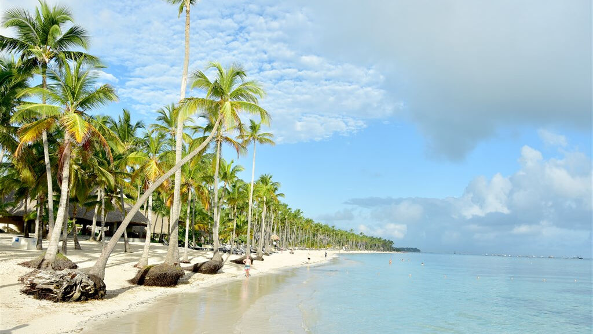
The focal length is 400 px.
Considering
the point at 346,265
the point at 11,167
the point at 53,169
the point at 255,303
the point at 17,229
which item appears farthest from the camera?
the point at 346,265

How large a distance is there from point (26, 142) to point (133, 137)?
41.4 feet

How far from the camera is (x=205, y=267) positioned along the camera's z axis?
2559 cm

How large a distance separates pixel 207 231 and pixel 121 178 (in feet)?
108

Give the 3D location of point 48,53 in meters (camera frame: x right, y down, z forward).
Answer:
(-11.54, -5.30, 18.48)

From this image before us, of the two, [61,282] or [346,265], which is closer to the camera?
[61,282]

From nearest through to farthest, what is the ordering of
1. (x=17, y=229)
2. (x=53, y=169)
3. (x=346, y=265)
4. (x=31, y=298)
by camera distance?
(x=31, y=298) < (x=53, y=169) < (x=17, y=229) < (x=346, y=265)

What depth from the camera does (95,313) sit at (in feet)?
40.6

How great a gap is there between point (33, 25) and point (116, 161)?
12.2m

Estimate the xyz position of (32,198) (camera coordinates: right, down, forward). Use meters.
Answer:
(-17.36, 2.07, 26.05)

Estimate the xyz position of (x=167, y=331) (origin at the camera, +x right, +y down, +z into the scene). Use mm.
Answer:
(-3650, 4668, 11234)

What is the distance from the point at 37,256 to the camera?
21.0 metres

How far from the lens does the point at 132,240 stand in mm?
48406

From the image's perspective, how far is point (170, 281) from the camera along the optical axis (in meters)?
19.2

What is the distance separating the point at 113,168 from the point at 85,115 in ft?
38.2

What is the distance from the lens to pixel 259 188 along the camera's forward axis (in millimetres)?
51688

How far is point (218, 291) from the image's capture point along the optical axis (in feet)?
66.5

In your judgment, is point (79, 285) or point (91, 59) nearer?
point (79, 285)

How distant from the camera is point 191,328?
12.0m

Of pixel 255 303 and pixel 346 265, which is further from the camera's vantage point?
pixel 346 265

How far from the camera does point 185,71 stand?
21.1 metres

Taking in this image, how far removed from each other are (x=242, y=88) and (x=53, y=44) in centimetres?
902

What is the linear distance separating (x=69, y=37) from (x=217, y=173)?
12711 millimetres
